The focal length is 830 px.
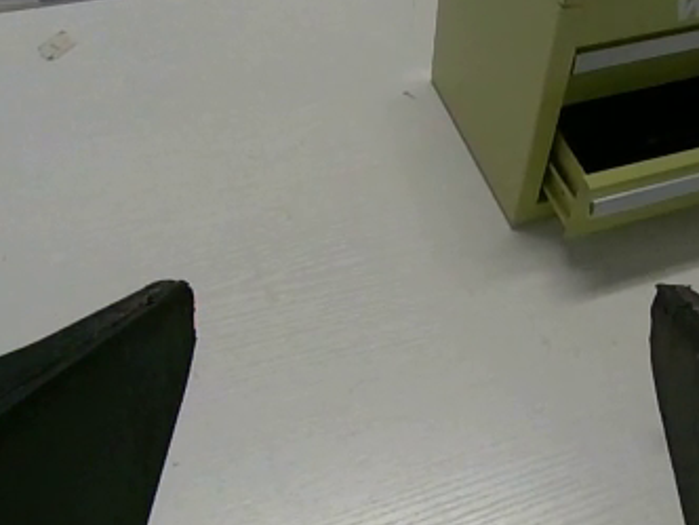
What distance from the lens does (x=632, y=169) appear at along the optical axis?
1.483ft

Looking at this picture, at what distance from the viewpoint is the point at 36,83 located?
610mm

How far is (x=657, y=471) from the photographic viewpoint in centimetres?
43.2

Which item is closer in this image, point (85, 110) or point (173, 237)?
point (173, 237)

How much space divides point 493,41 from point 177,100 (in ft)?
0.787

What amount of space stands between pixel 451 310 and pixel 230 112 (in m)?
0.221

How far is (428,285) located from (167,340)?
1.219 feet

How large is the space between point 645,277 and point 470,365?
0.431 ft

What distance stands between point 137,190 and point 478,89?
23.0 cm

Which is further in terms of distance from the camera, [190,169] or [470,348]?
[190,169]

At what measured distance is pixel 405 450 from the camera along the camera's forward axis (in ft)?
1.459

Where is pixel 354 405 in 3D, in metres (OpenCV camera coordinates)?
(0.004, 0.078, 0.460)

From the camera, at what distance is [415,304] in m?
0.497

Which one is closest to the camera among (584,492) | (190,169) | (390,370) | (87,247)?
(584,492)

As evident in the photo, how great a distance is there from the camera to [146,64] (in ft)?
2.046

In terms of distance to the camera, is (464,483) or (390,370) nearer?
(464,483)

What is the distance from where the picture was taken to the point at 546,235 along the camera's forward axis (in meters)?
0.527

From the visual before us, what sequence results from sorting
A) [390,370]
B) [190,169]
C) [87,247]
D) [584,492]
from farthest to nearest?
1. [190,169]
2. [87,247]
3. [390,370]
4. [584,492]

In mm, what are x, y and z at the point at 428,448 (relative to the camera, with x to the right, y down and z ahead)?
(43, 98, 444)

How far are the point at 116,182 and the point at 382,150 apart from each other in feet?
0.576

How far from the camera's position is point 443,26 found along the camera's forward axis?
22.00 inches

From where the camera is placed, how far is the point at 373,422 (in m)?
0.454

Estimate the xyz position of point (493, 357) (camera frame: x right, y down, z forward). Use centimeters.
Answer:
(8.4, 5.4, 47.5)
